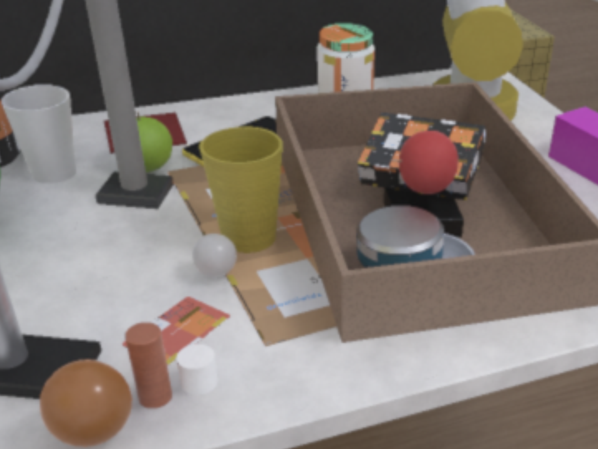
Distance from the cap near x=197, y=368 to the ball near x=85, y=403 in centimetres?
9.7 cm.

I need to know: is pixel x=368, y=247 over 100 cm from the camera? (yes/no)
No.

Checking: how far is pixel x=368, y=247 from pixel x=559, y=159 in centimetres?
37.7 cm.

